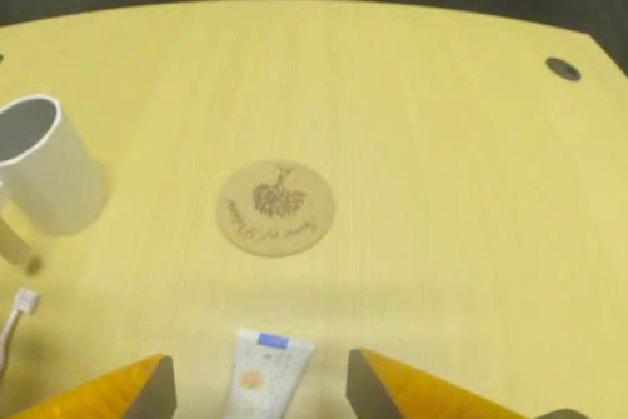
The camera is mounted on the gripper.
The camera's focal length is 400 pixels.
### Which way, left or right in the camera's view, would the white toothpaste tube near (x=273, y=357) move if kicked on the side turned toward the white cup near (x=28, y=131)? Return JSON.
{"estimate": "right"}

### Setting something down next to the white cup near (x=28, y=131) but not between the white cup near (x=28, y=131) and the white toothpaste tube near (x=273, y=357), which side of the white cup near (x=28, y=131) should it go, right or left? Return JSON.
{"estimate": "left"}

